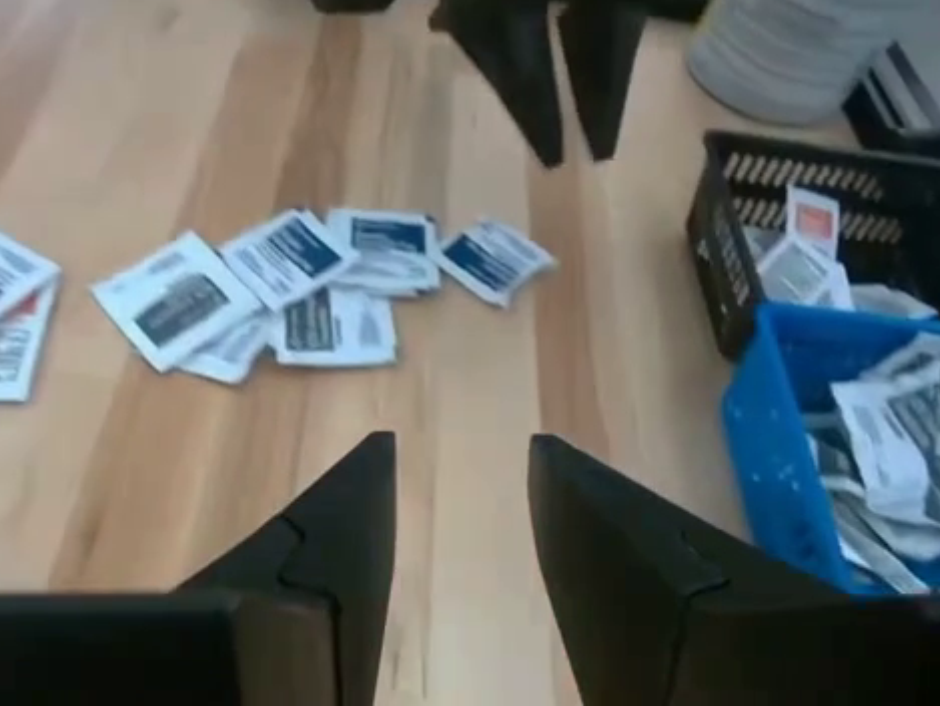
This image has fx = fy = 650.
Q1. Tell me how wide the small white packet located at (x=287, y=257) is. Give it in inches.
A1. 1.9

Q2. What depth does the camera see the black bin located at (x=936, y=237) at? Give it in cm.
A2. 34.3

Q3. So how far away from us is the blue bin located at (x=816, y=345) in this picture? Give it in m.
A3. 0.264

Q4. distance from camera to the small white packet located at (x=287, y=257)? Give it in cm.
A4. 30.6

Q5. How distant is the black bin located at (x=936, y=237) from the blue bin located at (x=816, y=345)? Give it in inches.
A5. 6.0

